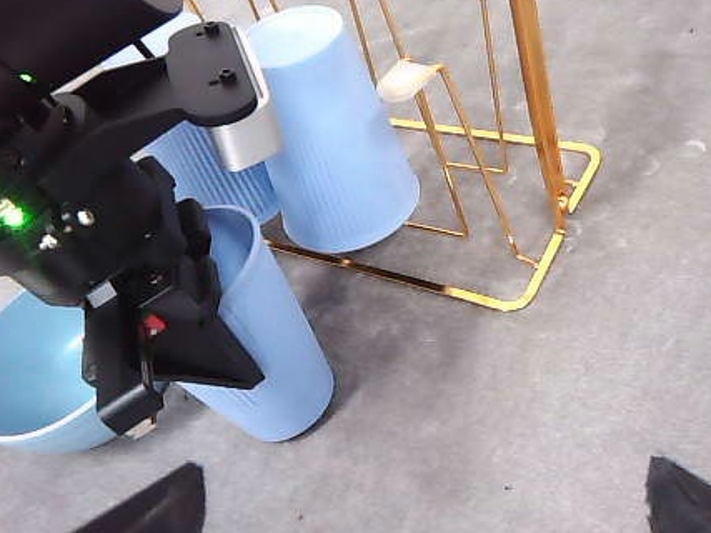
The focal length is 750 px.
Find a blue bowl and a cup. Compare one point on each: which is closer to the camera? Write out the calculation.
Blue bowl: at (22, 395), depth ≈ 44.3 cm
Cup: at (345, 182), depth ≈ 38.7 cm
Depths: 38.7 < 44.3
Closer to the camera: cup
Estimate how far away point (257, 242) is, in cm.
31.5
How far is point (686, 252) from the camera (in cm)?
39.7
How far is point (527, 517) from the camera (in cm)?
33.9
